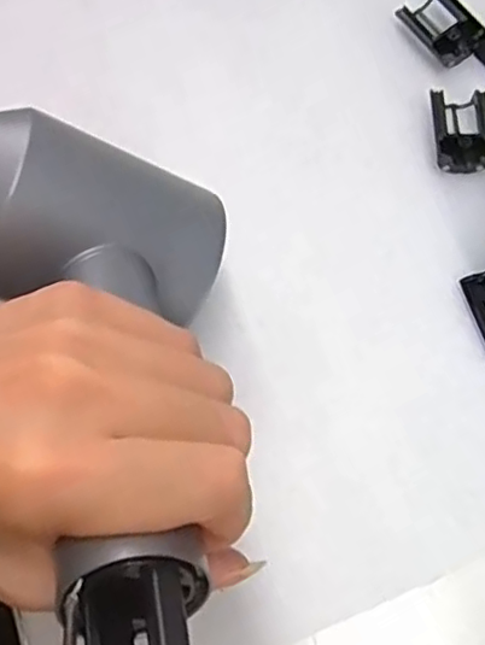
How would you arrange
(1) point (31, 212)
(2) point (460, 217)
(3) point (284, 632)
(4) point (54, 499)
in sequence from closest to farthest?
(4) point (54, 499), (1) point (31, 212), (3) point (284, 632), (2) point (460, 217)

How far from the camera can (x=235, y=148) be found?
39.3cm

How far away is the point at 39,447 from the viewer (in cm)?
16.4

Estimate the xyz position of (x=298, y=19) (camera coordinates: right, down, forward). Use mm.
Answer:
(33, -181, 405)

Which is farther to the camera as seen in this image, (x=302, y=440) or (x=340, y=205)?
(x=340, y=205)

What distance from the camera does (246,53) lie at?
1.334 feet

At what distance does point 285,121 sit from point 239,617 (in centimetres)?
25.5

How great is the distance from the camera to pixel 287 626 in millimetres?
298

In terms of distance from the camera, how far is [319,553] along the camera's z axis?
30.8 cm

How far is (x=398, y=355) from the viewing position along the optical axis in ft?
1.094

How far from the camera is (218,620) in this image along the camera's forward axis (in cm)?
29.8

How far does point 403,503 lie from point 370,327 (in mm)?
82

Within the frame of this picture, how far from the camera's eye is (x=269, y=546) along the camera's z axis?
31.0 cm

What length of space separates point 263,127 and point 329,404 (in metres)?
0.165

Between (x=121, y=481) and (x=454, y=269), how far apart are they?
228mm

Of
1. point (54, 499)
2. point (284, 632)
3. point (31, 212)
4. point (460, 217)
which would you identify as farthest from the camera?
point (460, 217)

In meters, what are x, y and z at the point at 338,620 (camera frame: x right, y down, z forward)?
(0.040, 0.122, 0.298)

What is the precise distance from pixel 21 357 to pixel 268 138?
0.816 ft

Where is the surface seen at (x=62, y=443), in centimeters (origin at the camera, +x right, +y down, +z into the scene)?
(-4.2, 2.8, 16.6)

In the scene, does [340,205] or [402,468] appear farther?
[340,205]

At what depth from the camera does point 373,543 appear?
1.011 feet

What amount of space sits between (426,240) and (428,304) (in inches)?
1.37
